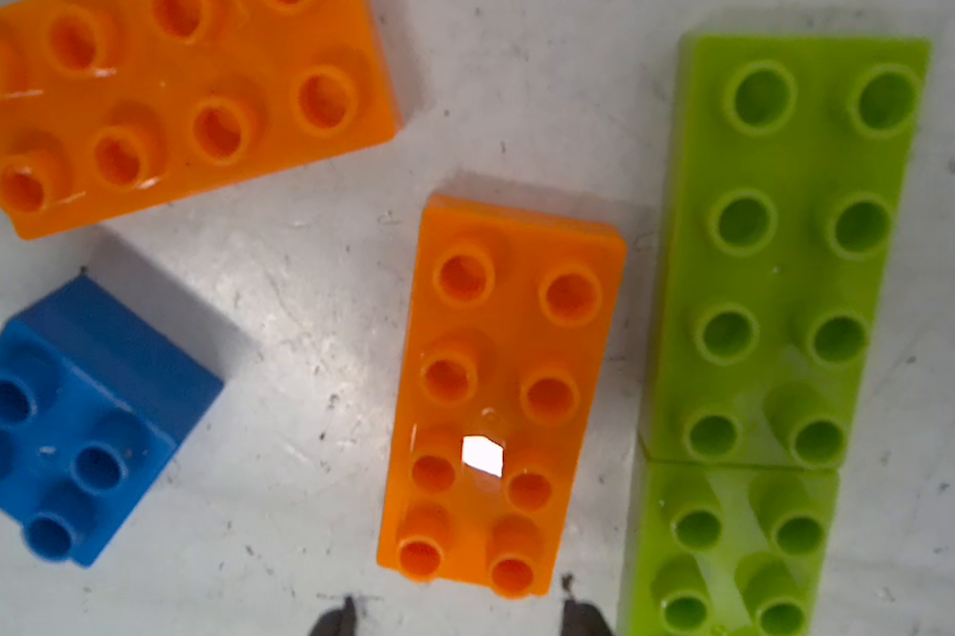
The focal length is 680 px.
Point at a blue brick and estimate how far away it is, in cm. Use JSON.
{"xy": [87, 397], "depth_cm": 10.7}
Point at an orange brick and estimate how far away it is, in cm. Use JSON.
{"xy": [195, 72], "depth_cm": 10.1}
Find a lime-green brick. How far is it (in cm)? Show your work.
Location: (729, 528)
Opposite edges: (624, 595), (807, 632)
Span in the image = sqrt((807 - 624)**2 + (632 - 595)**2) = 187 px
Physical span ~ 3.1 cm
Distance from the camera = focal length * physical span / span in the image = 680 * 3.1 / 187 = 11.3 cm
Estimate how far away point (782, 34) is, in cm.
10.4
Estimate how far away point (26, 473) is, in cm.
11.1
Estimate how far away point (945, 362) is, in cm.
11.6
